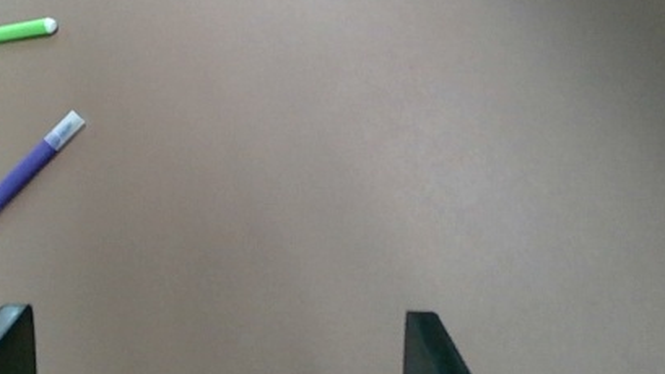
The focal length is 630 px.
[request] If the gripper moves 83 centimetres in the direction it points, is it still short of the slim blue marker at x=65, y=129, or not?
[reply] No.
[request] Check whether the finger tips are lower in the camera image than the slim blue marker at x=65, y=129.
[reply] Yes.
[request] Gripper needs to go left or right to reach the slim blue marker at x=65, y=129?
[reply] Left.
